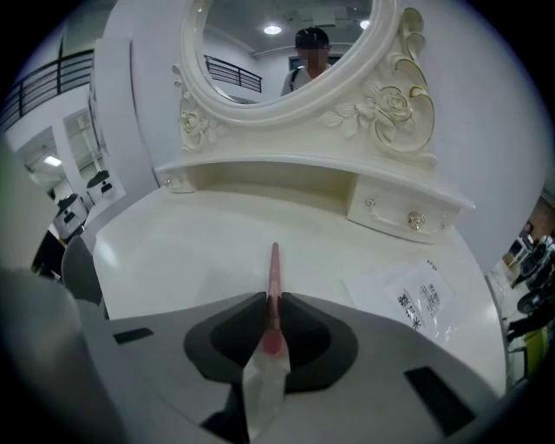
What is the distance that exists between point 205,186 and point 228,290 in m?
0.345

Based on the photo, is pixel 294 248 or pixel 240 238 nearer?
pixel 294 248

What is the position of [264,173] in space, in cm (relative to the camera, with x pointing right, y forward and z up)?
(-2.3, 30.4, 13.8)

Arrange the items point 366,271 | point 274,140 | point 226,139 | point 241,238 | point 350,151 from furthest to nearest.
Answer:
point 226,139
point 274,140
point 350,151
point 241,238
point 366,271

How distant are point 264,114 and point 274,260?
29.0 cm

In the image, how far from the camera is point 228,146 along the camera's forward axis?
308 millimetres

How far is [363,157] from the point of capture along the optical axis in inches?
6.63

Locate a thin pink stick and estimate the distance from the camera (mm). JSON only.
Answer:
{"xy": [274, 269], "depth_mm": 128}

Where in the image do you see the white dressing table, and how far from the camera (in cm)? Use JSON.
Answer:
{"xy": [173, 252], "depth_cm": 16.1}

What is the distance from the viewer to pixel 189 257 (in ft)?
0.504

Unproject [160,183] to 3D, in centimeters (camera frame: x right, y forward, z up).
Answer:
(-85.1, 77.0, 34.6)

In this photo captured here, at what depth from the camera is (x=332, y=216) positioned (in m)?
0.201

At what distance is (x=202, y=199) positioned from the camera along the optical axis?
29.3 centimetres

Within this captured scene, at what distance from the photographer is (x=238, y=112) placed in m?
0.239

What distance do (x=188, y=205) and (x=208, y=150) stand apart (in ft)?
0.634

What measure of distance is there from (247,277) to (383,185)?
0.194m

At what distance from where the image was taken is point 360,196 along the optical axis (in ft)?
0.522

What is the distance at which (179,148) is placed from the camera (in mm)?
388

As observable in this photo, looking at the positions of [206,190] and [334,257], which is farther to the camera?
[206,190]
